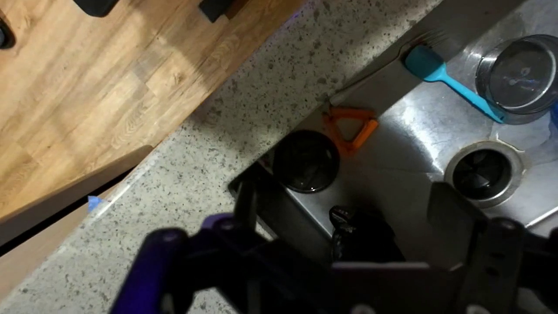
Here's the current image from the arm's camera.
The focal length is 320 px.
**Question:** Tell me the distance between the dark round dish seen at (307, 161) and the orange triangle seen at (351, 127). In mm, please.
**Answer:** 89 mm

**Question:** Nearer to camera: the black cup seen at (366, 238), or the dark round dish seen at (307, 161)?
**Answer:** the black cup

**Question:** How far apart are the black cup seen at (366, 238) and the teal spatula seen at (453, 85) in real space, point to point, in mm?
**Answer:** 262 mm

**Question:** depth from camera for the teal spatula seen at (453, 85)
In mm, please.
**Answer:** 474 mm

